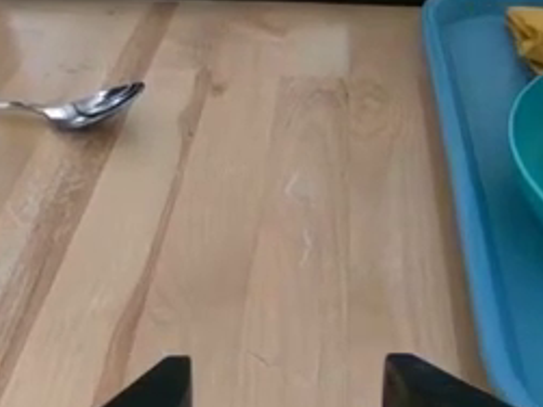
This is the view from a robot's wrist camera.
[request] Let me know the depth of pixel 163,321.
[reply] Estimated at 309 millimetres.
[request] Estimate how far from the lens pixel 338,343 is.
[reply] I'd estimate 302 millimetres.
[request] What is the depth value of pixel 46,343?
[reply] 296 millimetres.
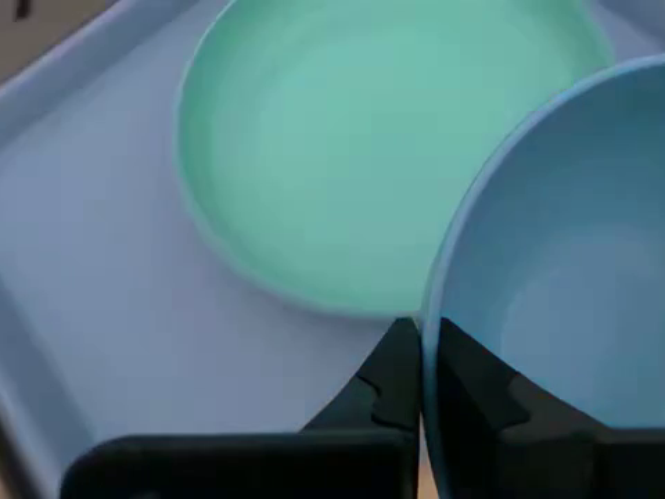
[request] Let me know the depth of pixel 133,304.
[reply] Estimated at 270 millimetres.
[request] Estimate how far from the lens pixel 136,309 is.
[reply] I'd estimate 269 millimetres.
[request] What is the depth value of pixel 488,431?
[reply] 59 millimetres.
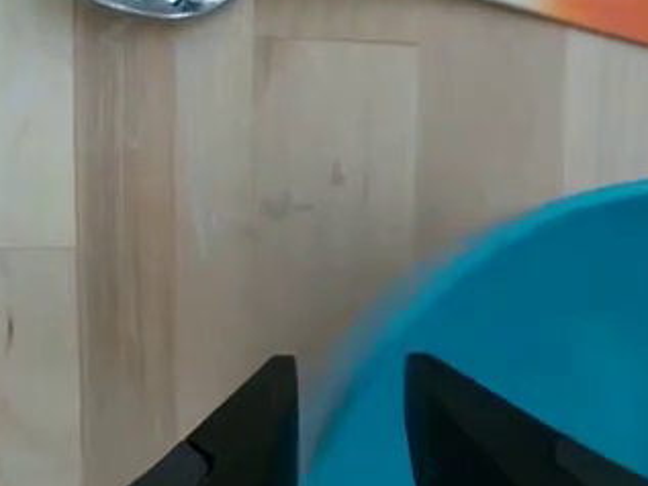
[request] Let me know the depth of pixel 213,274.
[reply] Estimated at 175 millimetres.
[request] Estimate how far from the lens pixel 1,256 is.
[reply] I'd estimate 160 millimetres.
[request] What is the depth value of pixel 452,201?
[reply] 194 millimetres.
